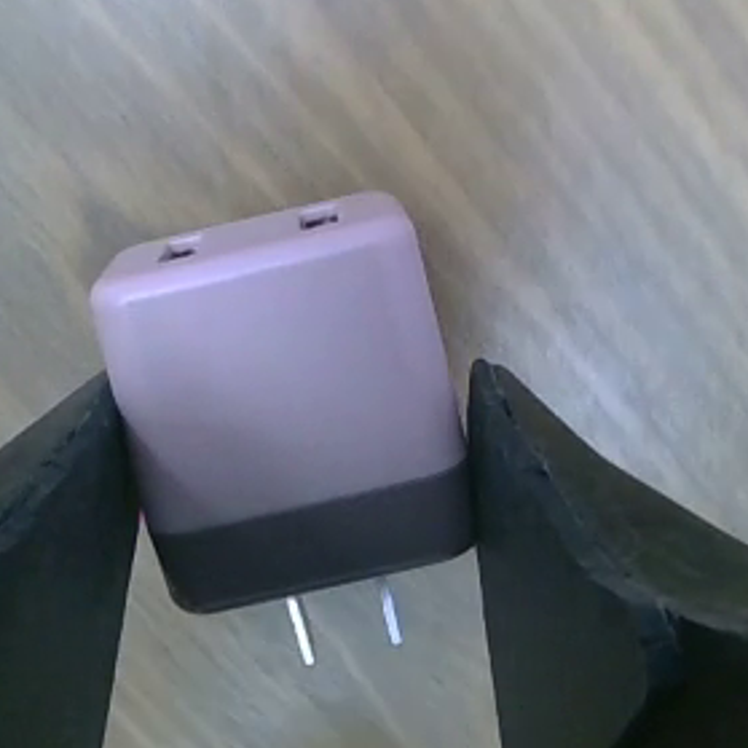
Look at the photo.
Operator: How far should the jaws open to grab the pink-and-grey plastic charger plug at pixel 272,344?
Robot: 3.9 centimeters
